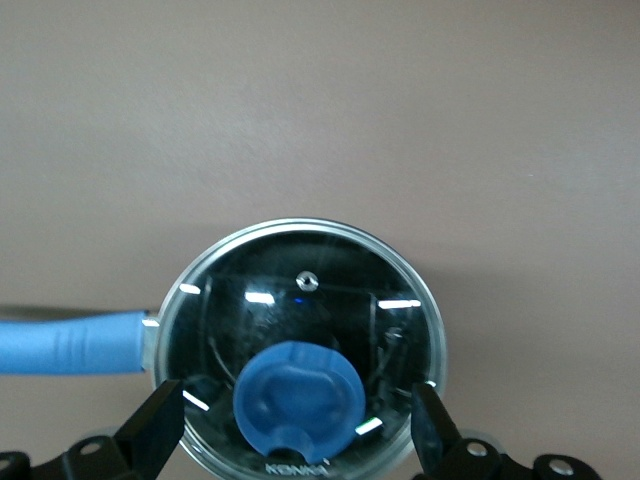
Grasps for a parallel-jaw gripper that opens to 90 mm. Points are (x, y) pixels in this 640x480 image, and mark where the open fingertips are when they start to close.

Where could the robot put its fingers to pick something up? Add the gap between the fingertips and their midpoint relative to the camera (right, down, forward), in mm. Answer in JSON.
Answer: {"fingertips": [[223, 377], [380, 392]], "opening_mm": 84, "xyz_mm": [-11, 74, 204]}

